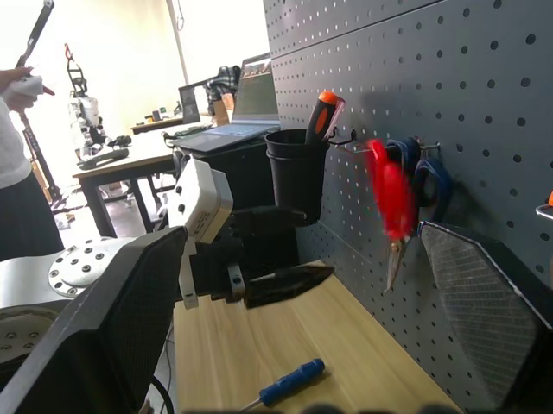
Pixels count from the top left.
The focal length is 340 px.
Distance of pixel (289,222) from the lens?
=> 32.8 cm
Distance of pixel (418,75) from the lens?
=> 29.1 cm
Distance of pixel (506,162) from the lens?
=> 23.2 cm
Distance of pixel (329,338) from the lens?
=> 47.8 cm
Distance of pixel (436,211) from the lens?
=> 27.2 cm
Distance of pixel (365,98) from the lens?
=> 37.8 cm
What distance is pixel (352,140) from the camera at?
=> 42.0 cm
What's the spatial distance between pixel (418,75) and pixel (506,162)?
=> 10.7 cm
